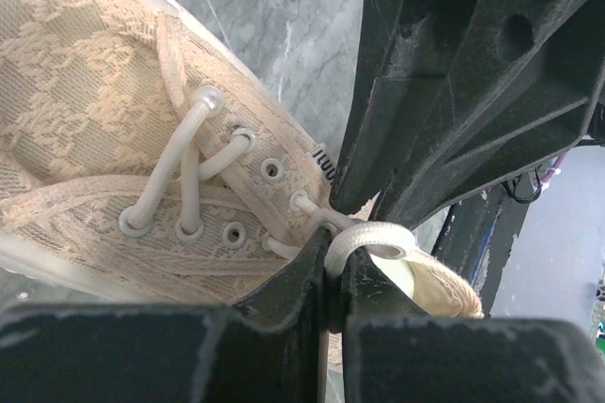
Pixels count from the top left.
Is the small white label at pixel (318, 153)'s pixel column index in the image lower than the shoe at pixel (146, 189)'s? No.
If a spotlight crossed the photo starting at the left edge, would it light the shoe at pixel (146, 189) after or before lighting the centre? Before.
